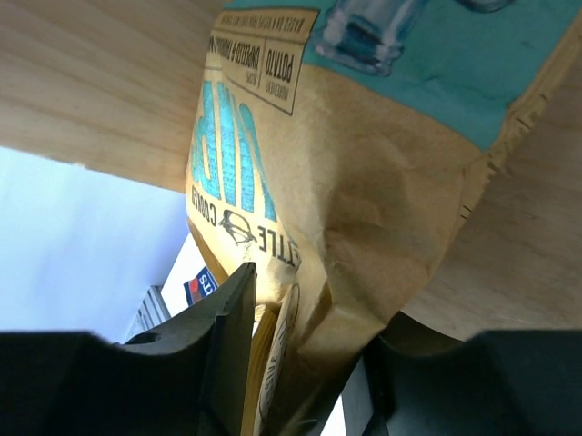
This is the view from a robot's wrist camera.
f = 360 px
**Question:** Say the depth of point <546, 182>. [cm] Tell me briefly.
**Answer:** Approximately 13.0 cm.

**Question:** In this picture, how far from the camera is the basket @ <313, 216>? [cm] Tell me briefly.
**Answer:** This photo doesn't show any basket.

